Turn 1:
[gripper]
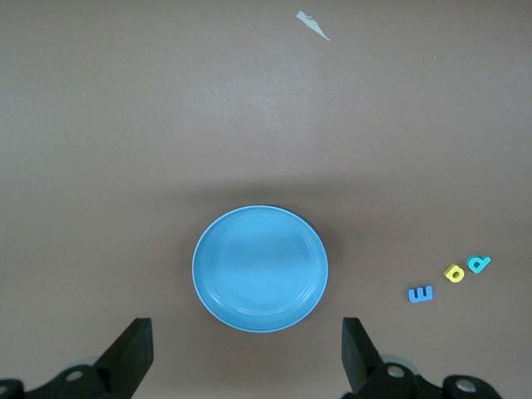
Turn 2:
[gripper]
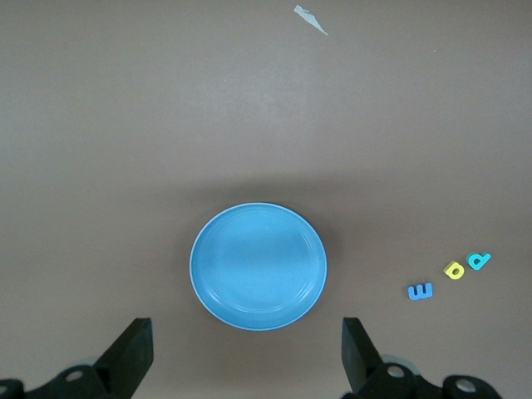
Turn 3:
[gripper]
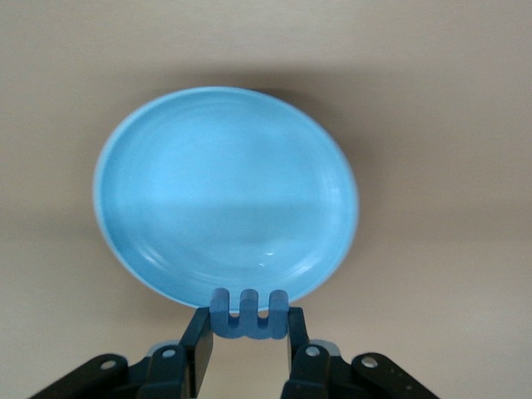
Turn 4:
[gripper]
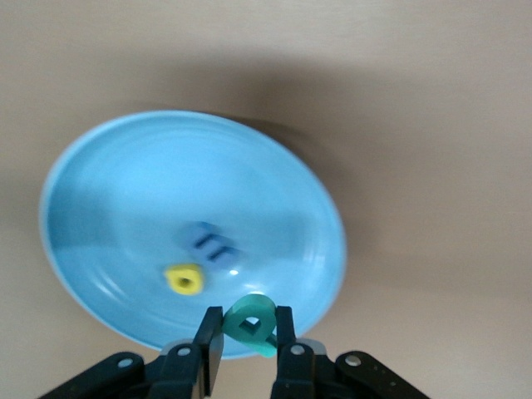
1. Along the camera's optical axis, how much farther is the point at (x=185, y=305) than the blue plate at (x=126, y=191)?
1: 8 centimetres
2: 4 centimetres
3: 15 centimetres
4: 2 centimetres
2: 4 centimetres
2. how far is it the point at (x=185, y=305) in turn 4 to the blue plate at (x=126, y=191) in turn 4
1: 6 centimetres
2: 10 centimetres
2: 10 centimetres
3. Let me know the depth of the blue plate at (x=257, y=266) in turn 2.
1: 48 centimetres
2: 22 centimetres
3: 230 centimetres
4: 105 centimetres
1: 48 centimetres
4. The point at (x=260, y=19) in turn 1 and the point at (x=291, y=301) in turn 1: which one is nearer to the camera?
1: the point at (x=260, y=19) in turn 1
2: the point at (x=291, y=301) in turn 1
1: the point at (x=260, y=19) in turn 1
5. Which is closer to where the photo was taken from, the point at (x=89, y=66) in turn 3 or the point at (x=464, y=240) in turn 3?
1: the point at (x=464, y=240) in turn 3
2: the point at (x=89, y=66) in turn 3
2: the point at (x=89, y=66) in turn 3
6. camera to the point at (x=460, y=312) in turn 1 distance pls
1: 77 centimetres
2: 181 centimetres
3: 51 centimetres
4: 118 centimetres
3: 51 centimetres
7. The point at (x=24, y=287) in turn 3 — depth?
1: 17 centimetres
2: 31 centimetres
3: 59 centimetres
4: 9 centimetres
2: 31 centimetres
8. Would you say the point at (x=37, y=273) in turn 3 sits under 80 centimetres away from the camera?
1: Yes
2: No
1: Yes
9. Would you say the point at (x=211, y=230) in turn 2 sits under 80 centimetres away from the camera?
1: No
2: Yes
2: Yes
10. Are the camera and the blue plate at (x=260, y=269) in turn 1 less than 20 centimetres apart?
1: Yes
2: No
2: No
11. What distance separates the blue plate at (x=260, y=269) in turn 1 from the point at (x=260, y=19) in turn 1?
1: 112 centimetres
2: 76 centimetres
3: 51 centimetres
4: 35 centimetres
4: 35 centimetres
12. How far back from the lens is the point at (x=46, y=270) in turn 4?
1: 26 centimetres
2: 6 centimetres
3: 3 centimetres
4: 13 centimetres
1: 26 centimetres
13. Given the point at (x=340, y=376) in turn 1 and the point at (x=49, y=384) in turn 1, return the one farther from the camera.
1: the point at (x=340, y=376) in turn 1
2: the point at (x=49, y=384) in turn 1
1: the point at (x=340, y=376) in turn 1
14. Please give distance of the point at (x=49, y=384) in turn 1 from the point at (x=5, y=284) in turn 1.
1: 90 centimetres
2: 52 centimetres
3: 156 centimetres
2: 52 centimetres
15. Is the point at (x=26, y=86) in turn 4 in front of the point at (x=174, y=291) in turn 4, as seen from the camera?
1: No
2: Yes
2: Yes
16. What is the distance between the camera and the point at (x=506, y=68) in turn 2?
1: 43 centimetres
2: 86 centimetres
1: 43 centimetres
